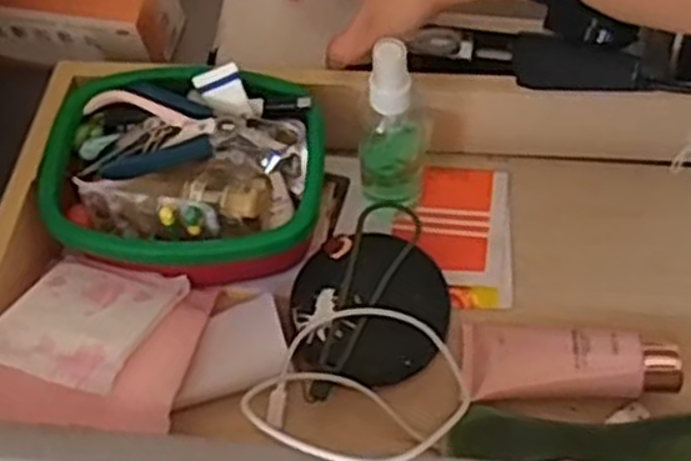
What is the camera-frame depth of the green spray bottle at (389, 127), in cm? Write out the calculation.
Opposite edges: (400, 40), (383, 211)
Physical size parallel to the image plane ≈ 9.9 cm
Apparent size = √((400 - 383)² + (211 - 40)²) = 172 px
Focal length ≈ 890 px
Distance = focal length · physical size / apparent size = 890 · 9.9 / 172 = 51.2 cm
